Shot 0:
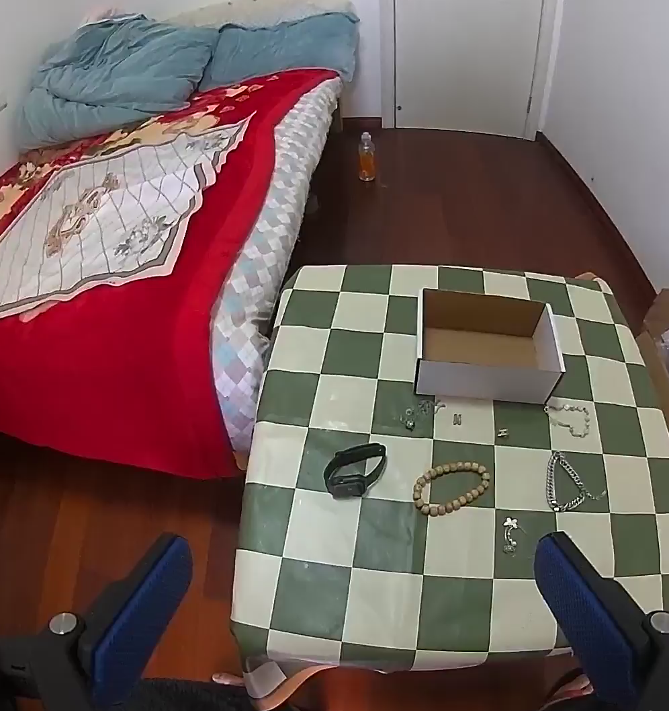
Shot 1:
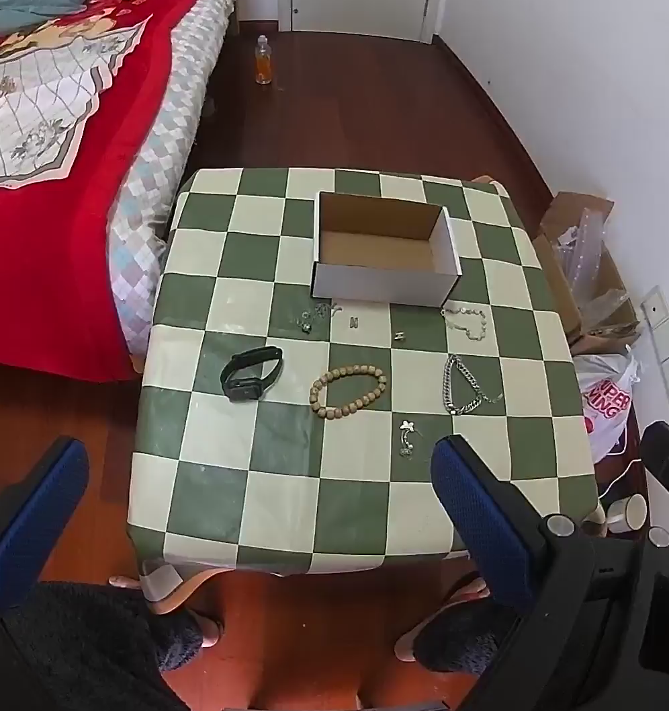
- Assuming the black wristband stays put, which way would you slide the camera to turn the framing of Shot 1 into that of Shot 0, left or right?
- Left
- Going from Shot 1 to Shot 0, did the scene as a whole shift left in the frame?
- No
